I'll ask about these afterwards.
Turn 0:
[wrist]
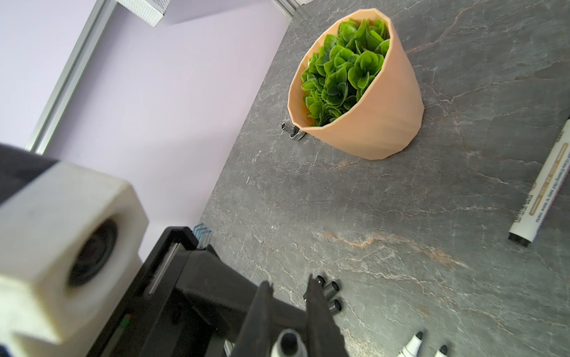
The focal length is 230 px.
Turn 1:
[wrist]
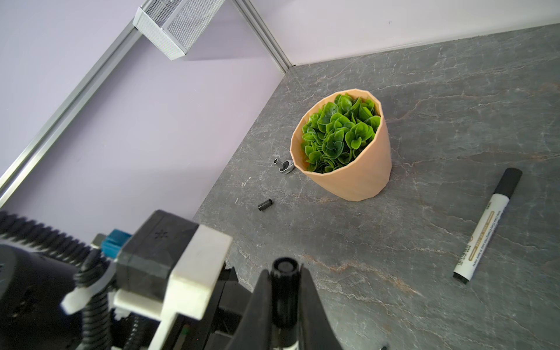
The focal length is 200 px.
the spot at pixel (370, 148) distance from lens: 225 millimeters
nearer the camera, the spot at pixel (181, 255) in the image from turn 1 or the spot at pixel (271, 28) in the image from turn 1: The spot at pixel (181, 255) in the image from turn 1
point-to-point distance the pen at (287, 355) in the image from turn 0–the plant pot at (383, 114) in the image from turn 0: 209 millimeters
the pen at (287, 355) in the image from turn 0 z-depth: 72 millimeters
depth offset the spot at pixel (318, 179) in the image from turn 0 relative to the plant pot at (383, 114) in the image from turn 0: 161 millimeters
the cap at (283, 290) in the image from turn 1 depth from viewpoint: 80 millimeters
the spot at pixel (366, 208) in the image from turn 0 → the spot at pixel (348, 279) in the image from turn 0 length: 84 millimeters
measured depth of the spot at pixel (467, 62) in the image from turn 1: 329 millimeters
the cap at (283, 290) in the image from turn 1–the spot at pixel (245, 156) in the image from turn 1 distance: 571 millimeters
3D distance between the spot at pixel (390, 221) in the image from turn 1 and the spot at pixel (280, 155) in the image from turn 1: 302 millimeters
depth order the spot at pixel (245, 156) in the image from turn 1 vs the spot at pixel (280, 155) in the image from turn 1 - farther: The spot at pixel (245, 156) in the image from turn 1
